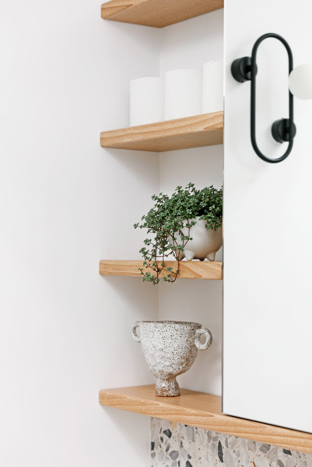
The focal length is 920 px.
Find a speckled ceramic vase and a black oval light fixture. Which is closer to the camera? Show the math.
Speckled ceramic vase: at (170, 350), depth ≈ 185.6 cm
Black oval light fixture: at (280, 125), depth ≈ 159.8 cm
Depths: 159.8 < 185.6
Answer: black oval light fixture
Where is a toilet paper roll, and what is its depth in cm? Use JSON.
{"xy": [213, 86], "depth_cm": 180.9}
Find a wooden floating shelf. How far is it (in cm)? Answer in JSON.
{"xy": [182, 273], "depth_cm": 179.9}
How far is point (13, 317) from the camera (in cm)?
185.7
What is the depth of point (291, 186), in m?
1.581
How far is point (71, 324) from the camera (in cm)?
194.1
